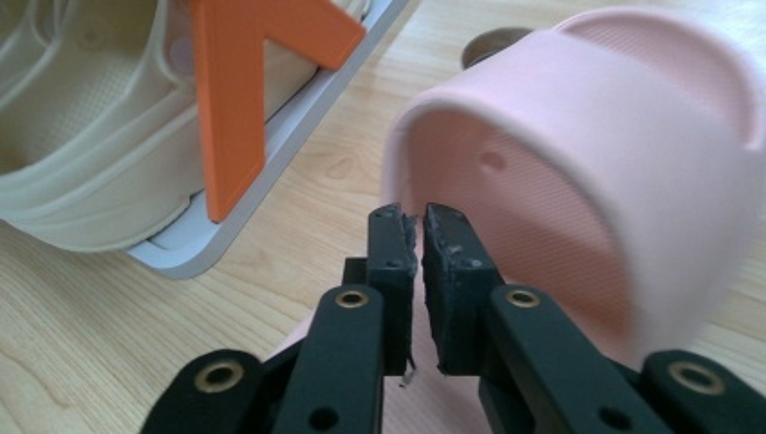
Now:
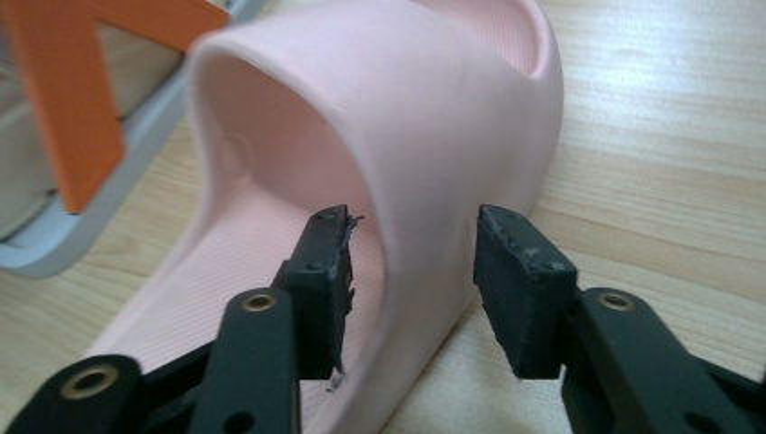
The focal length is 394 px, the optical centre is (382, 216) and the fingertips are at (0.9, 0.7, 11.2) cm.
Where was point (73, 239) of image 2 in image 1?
[213, 246]
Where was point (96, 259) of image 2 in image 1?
[230, 268]
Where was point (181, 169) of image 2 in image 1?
[315, 186]
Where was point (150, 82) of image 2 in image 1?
[290, 91]
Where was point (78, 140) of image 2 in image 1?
[232, 151]
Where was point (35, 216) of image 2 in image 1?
[177, 217]
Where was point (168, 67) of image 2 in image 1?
[306, 78]
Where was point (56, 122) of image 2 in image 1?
[219, 134]
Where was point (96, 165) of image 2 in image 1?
[241, 176]
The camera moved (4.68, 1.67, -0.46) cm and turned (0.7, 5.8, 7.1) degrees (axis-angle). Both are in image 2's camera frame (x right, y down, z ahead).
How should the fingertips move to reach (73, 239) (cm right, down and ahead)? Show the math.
In image 1: (213, 246)
Lens distortion: small
Without the rotation = (213, 246) rotated by (-0.7, -5.8, -7.1) degrees = (169, 277)
Shift in x = 169 - 73 = 96 px
Pixels from centre = 169 - 382 = -213 px
Depth = (focal length * move right - pixels from centre * move ahead) / shift = (394 * 4.68 - (-213) * (-0.46)) / 96 = (1843.92 - 97.98) / 96 = 1745.94 / 96 = 18.2 cm
Right of the camera ≈ -14.5 cm
Down from the camera ≈ 1.1 cm
From the fingertips = (right, down, depth) - fingertips = (-14.5, 1.1, 18.2) - (0.9, 0.7, 11.2) = (-15.4, 0.4, 7.0) cm
Between the fingers? no
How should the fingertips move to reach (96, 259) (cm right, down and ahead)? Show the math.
In image 1: (230, 268)
Lens distortion: small
Without the rotation = (230, 268) rotated by (-0.7, -5.8, -7.1) degrees = (190, 297)
Shift in x = 190 - 96 = 94 px
Pixels from centre = 190 - 382 = -192 px
Depth = (focal length * move right - pixels from centre * move ahead) / shift = (394 * 4.68 - (-192) * (-0.46)) / 94 = (1843.92 - 88.32) / 94 = 1755.6 / 94 = 18.7 cm
Right of the camera = (x - centre x) * depth / focal length = (96 - 382) * 18.7 / 394 = -13.6 cm
Down from the camera = (y - centre y) * depth / focal length = (259 - 216) * 18.7 / 394 = 2.0 cm
From the fingertips = (right, down, depth) - fingertips = (-13.6, 2.0, 18.7) - (0.9, 0.7, 11.2) = (-14.5, 1.3, 7.5) cm
Between the fingers? no
